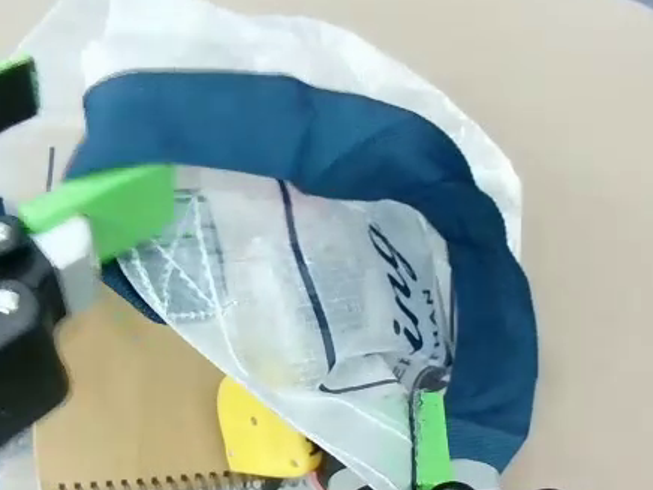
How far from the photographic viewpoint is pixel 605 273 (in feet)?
1.007

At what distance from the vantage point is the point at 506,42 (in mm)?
350

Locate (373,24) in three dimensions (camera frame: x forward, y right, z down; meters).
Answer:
(0.373, 0.035, -0.159)

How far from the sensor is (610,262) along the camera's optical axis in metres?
0.308

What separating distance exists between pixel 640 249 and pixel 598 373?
82 millimetres

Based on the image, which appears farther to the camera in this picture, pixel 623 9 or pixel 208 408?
pixel 623 9

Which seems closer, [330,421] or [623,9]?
[330,421]

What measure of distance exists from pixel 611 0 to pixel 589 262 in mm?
199

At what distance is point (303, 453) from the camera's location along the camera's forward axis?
0.739ft

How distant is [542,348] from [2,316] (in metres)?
0.292

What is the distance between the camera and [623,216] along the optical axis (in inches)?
12.27

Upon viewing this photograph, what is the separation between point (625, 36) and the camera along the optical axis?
332mm

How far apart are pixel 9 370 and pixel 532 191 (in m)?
0.311

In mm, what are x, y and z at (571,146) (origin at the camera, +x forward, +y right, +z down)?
(328, 158, -67)

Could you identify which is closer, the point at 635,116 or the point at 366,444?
the point at 366,444

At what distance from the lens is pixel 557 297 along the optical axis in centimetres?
30.9

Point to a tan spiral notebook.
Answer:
[128,439]

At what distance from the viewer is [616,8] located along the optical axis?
0.336 metres
